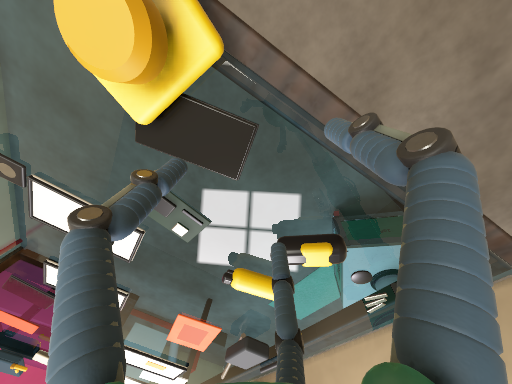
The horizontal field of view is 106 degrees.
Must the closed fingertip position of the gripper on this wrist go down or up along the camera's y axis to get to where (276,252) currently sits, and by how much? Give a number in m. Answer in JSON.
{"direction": "down", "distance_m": 0.062}

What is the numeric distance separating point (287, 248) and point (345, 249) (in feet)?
0.33

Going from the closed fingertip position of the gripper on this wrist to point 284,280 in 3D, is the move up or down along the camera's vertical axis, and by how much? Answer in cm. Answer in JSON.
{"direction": "down", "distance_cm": 7.8}

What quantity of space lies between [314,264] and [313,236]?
51mm

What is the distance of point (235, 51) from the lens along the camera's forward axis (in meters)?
0.27

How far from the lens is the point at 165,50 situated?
0.668 feet

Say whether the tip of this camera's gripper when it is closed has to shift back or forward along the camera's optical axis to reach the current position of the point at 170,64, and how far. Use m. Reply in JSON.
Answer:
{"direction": "forward", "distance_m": 0.063}

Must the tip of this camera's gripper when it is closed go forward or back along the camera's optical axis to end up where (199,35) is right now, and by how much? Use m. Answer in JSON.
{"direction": "forward", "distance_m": 0.048}

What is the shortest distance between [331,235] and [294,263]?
0.286ft

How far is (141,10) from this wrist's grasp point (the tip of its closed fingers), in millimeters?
187

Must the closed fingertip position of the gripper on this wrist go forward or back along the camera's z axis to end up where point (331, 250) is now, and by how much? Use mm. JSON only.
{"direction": "forward", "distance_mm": 170}

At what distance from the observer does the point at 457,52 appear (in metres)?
0.79

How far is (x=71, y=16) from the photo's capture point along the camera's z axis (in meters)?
0.17

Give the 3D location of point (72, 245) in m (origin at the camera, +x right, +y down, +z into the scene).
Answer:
(-0.067, 0.020, 0.070)

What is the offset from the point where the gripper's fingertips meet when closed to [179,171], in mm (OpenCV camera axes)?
(-62, -12, -24)

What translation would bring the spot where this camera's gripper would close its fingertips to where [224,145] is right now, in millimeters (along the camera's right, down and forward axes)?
(-55, -69, 133)

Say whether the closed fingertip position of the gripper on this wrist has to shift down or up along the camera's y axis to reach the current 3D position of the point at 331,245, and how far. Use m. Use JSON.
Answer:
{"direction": "down", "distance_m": 0.099}

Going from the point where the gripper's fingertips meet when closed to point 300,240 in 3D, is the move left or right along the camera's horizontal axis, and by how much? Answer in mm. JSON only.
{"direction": "right", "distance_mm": 78}

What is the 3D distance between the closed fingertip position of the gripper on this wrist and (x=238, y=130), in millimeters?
151

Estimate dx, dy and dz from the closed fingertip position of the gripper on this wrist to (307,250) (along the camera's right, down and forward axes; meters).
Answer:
(0.086, 0.108, 0.177)
